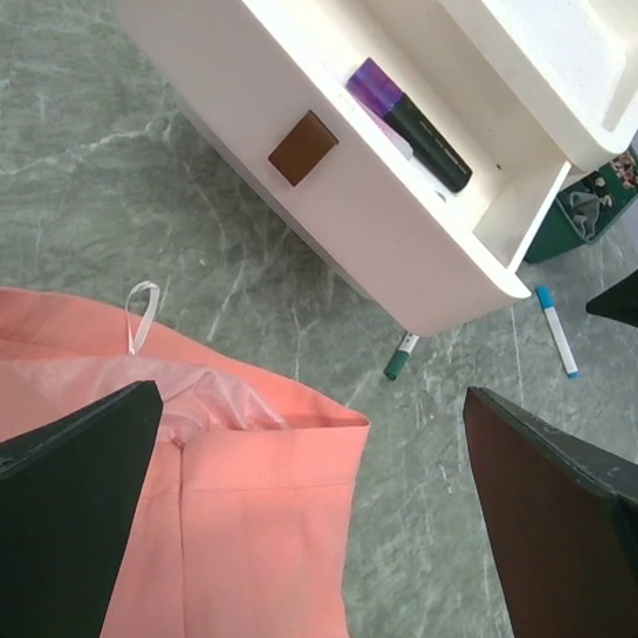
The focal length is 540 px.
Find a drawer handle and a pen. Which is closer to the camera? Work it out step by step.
Drawer handle: at (310, 140), depth ≈ 26.2 cm
Pen: at (545, 295), depth ≈ 68.7 cm
Depths: 26.2 < 68.7
Closer to the camera: drawer handle
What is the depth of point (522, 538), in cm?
10.6
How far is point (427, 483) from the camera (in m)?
0.49
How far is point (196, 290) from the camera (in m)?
0.42
